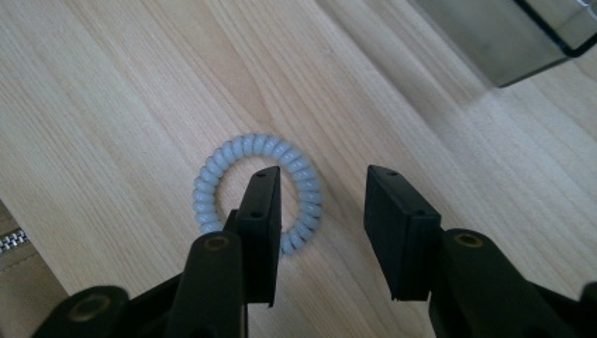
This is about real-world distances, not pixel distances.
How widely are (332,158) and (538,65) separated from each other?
0.071 meters

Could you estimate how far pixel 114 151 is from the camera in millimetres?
136

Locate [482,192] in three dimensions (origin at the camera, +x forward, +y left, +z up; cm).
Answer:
(12.0, -7.3, -0.9)

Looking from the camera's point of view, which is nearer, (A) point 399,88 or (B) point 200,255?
(B) point 200,255

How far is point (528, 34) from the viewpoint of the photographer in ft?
0.263

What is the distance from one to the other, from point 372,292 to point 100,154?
13.2 centimetres

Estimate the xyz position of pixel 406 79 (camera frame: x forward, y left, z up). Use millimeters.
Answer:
(123, -43, 36)

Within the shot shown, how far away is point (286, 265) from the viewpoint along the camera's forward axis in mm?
128

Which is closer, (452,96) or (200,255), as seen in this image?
(200,255)

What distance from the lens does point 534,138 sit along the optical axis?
118mm

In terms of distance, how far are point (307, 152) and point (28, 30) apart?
0.140m

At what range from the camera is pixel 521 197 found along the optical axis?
11.8 cm

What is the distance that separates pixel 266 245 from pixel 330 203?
59 millimetres

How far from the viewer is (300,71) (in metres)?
0.127

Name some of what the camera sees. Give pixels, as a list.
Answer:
- hair tie (225, 169)

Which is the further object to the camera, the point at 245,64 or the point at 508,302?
the point at 245,64

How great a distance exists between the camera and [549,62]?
0.082 metres

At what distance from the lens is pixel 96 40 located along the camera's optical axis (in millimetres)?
137
